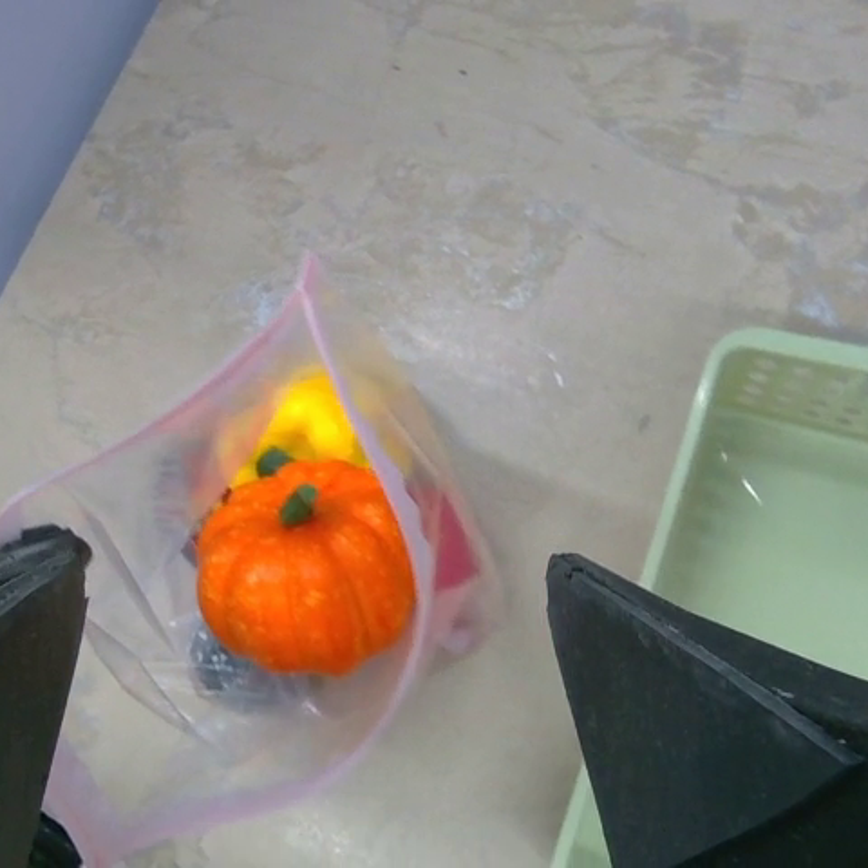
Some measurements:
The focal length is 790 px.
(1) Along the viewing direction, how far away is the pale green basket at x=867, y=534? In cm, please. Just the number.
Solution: 38.5
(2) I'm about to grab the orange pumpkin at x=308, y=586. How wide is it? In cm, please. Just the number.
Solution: 6.9
